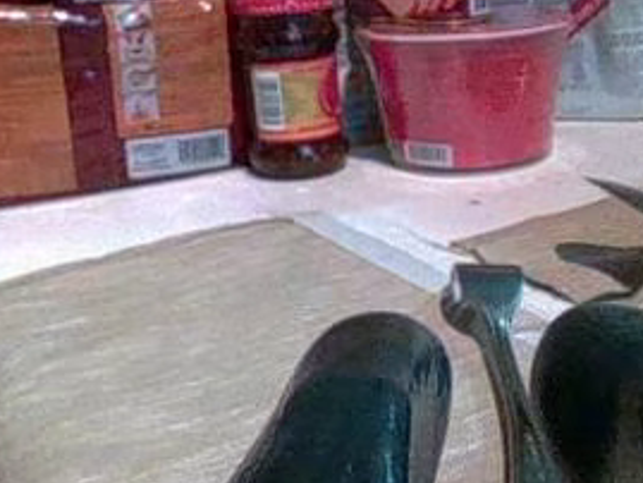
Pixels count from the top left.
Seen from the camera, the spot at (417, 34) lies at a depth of 52.9 cm.
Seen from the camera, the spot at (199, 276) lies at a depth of 43.3 cm.
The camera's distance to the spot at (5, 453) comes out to 31.7 cm.
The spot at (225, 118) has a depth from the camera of 58.7 cm.
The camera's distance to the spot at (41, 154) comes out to 55.7 cm.
